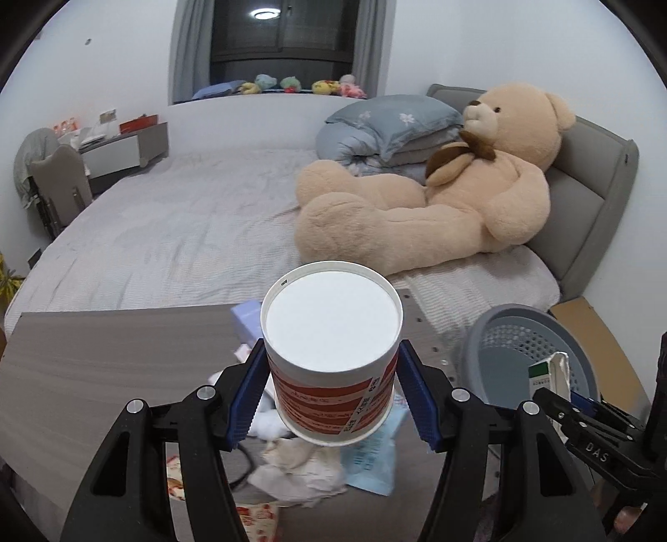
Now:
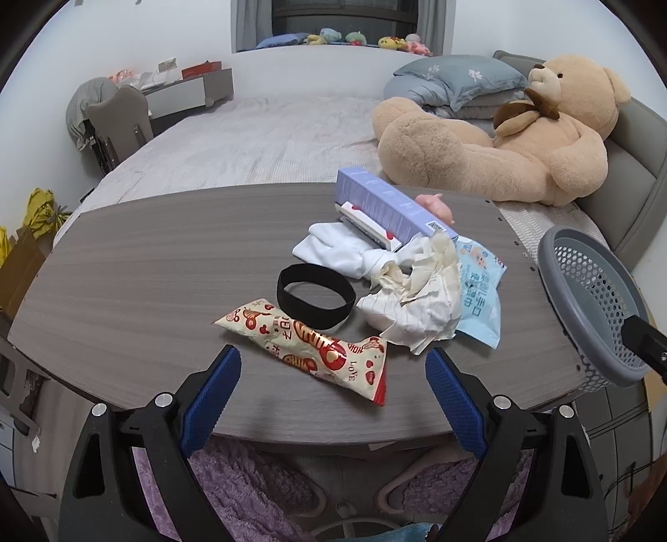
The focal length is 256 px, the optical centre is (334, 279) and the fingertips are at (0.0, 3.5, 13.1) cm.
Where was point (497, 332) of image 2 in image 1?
[389, 482]
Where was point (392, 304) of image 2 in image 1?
[278, 480]
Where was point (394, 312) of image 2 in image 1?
[278, 489]
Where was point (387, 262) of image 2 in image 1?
[272, 438]
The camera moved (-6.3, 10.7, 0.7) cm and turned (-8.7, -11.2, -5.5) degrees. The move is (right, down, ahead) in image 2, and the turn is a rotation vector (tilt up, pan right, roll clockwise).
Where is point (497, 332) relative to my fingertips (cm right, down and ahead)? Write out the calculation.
In image 1: (389, 482)
Lens distortion: too large to triangulate
Depth by eye ≈ 16.6 cm
Right of the camera ≈ 12.6 cm
Down from the camera ≈ 4.1 cm
Offset = (right, down, depth) - fingertips = (12.6, 4.1, 16.6) - (0.0, 3.5, 13.1) = (12.6, 0.6, 3.5) cm
Between the fingers? no
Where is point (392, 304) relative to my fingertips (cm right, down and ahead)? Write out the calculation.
In image 1: (278, 480)
Lens distortion: too large to triangulate
Depth by eye ≈ 16.7 cm
Right of the camera = (x - centre x) × depth / focal length = (392 - 334) × 16.7 / 256 = 3.8 cm
Down from the camera = (y - centre y) × depth / focal length = (304 - 279) × 16.7 / 256 = 1.6 cm
Offset = (right, down, depth) - fingertips = (3.8, 1.6, 16.7) - (0.0, 3.5, 13.1) = (3.8, -1.9, 3.6) cm
Between the fingers? no
